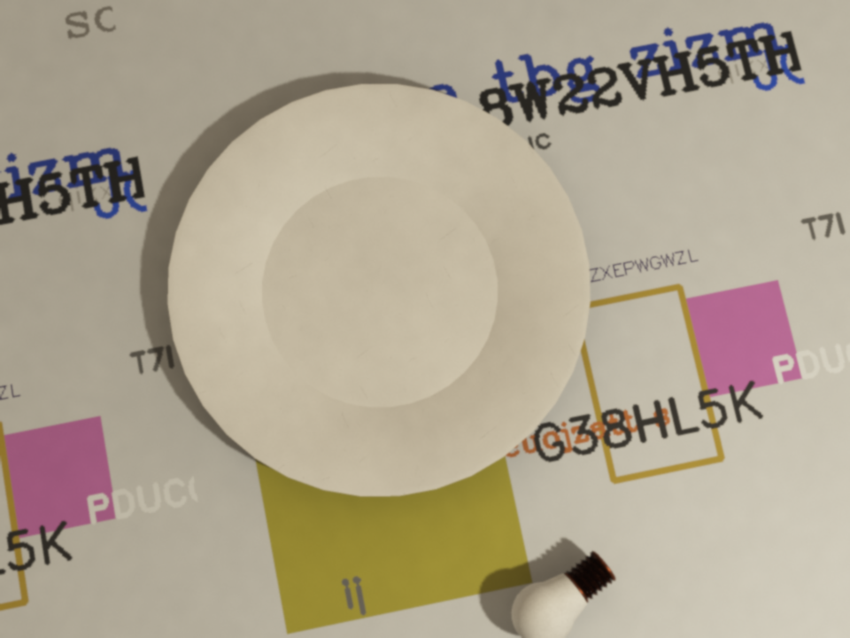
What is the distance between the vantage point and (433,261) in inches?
26.85

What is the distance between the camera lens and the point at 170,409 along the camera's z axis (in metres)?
0.671

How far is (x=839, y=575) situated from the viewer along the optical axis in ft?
2.162

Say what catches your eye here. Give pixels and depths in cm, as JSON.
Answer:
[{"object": "plate", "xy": [379, 290], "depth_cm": 67.9}]

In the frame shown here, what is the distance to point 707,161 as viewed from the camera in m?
0.697

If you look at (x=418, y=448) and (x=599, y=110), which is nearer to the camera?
(x=418, y=448)

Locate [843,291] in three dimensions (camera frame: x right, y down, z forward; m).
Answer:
(0.196, -0.013, 0.685)

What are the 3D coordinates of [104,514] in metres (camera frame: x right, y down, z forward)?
(-0.146, 0.089, 0.662)

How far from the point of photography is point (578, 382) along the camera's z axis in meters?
0.675

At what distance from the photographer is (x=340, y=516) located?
0.662 meters

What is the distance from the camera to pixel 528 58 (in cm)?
70.7

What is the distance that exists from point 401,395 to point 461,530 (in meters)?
0.067

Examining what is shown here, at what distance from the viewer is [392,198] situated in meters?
0.688

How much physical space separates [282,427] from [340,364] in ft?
0.133

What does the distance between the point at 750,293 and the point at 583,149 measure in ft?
0.343

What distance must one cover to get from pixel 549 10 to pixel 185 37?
0.177 metres
